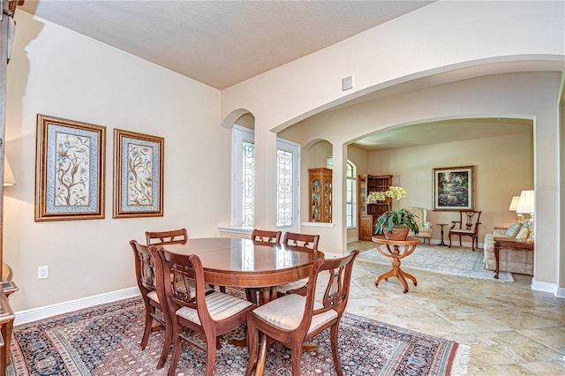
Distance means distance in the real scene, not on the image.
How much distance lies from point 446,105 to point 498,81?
27.8 inches

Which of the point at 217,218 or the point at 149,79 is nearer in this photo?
the point at 149,79

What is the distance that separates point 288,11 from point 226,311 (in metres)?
2.65

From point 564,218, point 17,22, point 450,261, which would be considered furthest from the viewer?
point 450,261

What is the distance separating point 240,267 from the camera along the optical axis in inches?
73.9

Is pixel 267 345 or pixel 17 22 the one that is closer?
pixel 267 345

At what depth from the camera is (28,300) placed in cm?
271

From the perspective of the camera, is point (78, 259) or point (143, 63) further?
point (143, 63)

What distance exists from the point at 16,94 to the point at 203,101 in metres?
2.18

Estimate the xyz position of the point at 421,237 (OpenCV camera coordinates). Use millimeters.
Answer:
(3921, 1406, 7922)

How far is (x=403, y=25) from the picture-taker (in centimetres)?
274

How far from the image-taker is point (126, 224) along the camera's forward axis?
11.3 ft

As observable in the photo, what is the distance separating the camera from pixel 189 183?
4133mm

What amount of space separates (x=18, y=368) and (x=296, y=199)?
4.82m

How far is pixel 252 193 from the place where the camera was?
16.4ft

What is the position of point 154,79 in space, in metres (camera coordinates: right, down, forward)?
(-1.70, -1.44, 3.75)

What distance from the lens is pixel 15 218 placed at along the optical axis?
8.68ft

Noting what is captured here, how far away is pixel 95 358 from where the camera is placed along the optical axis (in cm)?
209

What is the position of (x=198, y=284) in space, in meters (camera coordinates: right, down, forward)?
(-0.48, 0.55, 1.61)

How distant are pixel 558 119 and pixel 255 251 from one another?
432 centimetres

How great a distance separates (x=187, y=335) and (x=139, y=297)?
1.26 metres

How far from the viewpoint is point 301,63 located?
141 inches

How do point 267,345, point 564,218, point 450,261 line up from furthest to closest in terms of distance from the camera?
point 450,261, point 564,218, point 267,345
